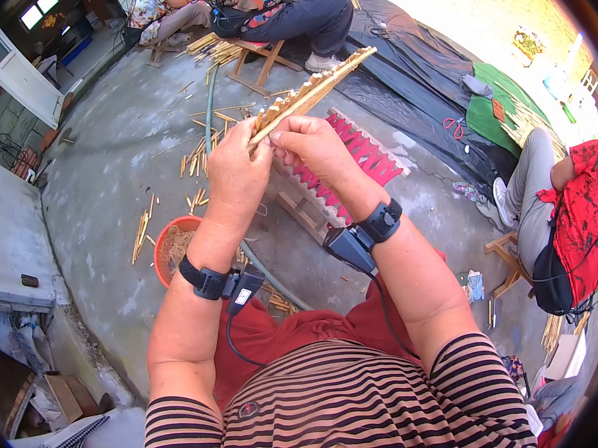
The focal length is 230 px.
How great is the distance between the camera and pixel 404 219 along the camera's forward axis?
0.841 ft

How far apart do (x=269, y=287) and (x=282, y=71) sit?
1067mm

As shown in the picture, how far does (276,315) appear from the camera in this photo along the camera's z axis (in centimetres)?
73.9

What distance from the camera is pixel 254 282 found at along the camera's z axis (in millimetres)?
276

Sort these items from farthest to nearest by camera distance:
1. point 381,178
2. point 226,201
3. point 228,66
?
point 228,66 > point 381,178 > point 226,201

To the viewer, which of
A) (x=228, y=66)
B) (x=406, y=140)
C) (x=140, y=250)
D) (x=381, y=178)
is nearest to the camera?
(x=381, y=178)

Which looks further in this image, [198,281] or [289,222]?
[289,222]

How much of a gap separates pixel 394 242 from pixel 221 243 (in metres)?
0.20

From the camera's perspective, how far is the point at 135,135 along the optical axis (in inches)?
38.38

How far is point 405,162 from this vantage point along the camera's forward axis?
875mm

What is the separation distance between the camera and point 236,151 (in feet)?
0.73

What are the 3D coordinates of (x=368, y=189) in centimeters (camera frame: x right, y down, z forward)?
(7.8, -3.8, 24.8)

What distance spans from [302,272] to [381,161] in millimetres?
443

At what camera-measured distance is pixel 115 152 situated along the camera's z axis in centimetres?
95.5

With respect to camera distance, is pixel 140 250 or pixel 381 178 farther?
pixel 140 250

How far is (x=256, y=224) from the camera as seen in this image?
0.81 meters

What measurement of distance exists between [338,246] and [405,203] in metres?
0.69

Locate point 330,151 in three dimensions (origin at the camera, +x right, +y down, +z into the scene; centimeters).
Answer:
(3.5, -7.9, 24.2)

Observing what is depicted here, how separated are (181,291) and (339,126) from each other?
21.54 inches

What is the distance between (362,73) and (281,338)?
4.138 ft

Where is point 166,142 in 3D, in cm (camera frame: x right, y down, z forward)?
(-64.5, -40.5, 94.3)

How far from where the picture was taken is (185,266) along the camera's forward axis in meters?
0.24

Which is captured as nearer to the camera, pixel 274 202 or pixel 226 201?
pixel 226 201
